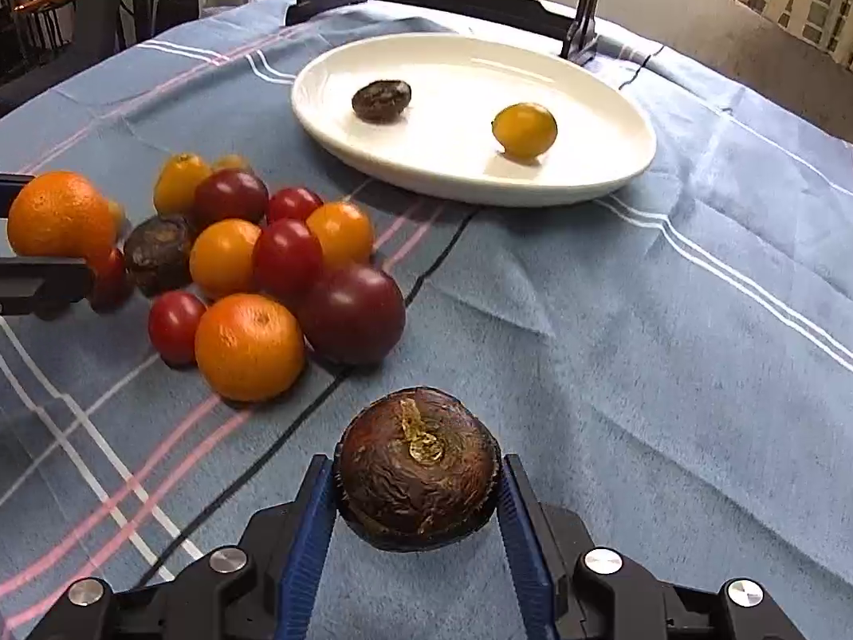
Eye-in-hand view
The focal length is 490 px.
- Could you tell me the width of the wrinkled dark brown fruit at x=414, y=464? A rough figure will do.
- 4 cm
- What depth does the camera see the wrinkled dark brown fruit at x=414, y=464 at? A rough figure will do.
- 11 cm
